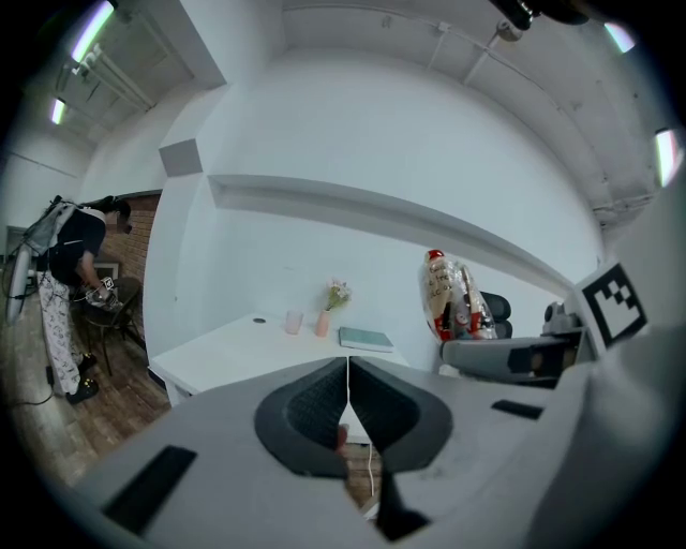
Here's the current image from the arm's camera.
The distance between the lens and the umbrella at column 448, row 296 is 15 cm.
Of the spot at column 492, row 247 and the spot at column 437, row 174, the one with the larger depth is the spot at column 492, row 247.
The z-distance from the camera to the spot at column 355, row 127 is 69 cm.
